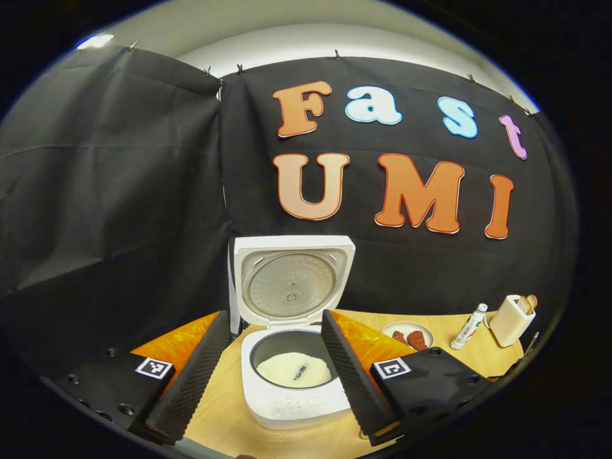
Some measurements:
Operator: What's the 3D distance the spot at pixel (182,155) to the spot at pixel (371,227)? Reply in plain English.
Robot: The straight-line distance between the spot at pixel (182,155) and the spot at pixel (371,227) is 842 millimetres.
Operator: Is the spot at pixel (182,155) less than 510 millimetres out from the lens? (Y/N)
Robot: N
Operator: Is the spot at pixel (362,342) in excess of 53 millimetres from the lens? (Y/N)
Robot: Y
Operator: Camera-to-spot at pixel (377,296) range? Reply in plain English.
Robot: In camera coordinates, the spot at pixel (377,296) has a depth of 826 millimetres.
